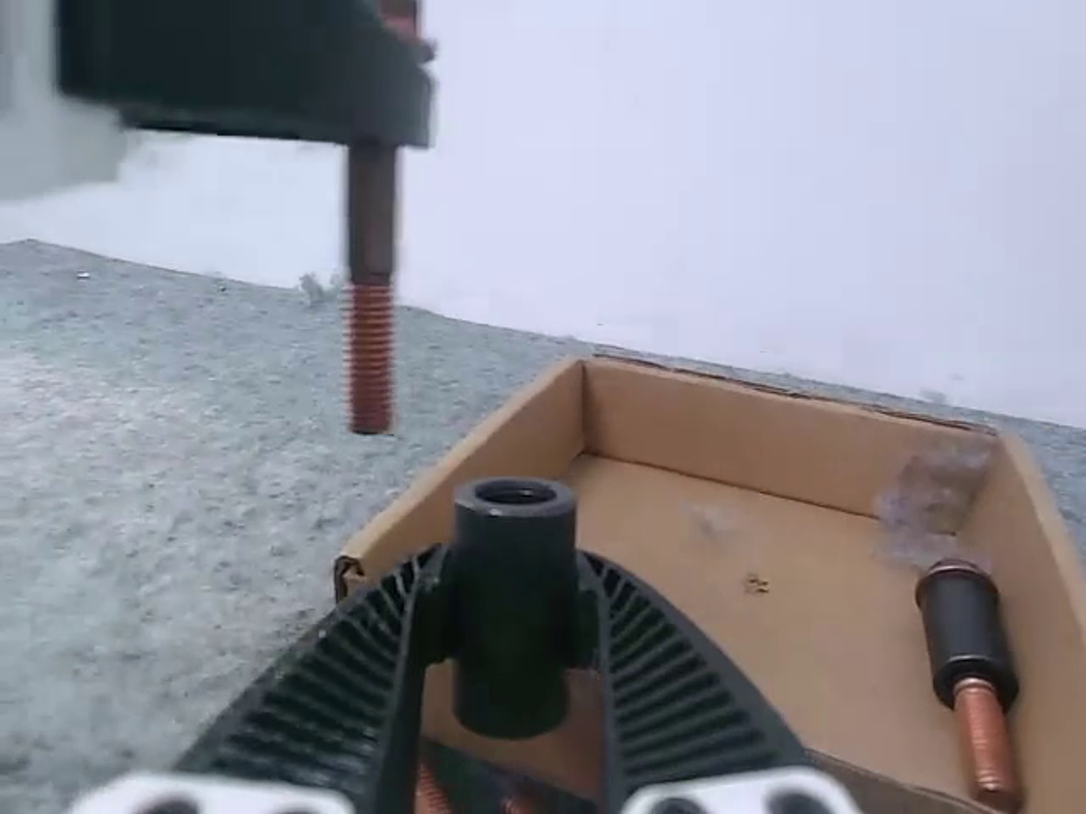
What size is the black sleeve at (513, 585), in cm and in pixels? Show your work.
Physical span ≈ 4.0 cm
Edges: (513, 477), (513, 738)
Span in the image = 738 - 477 = 261 px
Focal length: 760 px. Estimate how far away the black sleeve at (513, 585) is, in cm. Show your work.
Depth = focal length · physical span / span in the image = 760 · 4.0 / 261 = 11.6 cm
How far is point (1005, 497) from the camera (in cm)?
25.9
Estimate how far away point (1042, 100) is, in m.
0.320
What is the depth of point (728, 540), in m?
0.282
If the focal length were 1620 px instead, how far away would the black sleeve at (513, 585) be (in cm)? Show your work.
Depth = focal length · physical span / span in the image = 1620 · 4.0 / 261 = 24.8 cm
